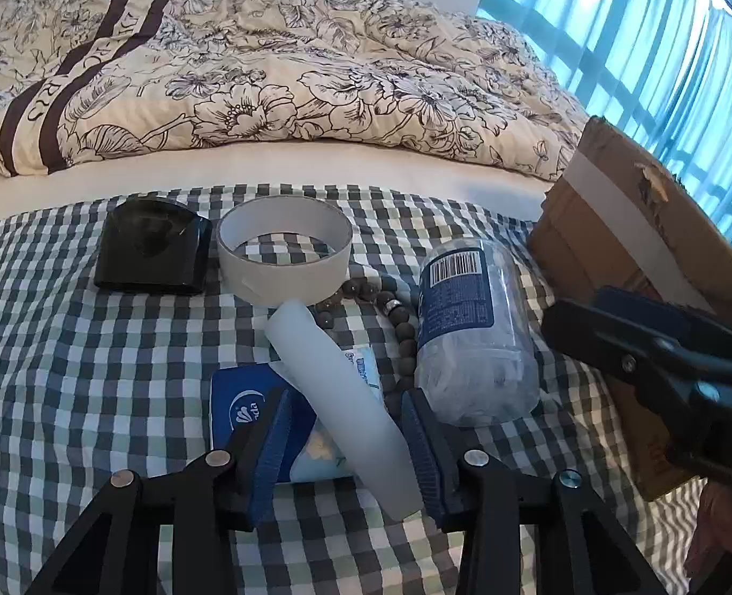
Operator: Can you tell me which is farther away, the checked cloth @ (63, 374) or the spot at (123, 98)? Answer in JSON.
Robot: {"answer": "spot at (123, 98)"}
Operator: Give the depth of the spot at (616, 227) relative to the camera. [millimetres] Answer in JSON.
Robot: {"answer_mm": 188}
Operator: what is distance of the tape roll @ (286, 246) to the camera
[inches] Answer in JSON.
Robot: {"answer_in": 8.6}
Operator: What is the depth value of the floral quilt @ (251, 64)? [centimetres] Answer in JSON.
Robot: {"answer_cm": 31.1}
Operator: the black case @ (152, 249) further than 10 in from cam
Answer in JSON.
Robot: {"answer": false}
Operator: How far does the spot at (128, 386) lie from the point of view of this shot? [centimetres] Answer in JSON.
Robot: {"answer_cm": 12.8}
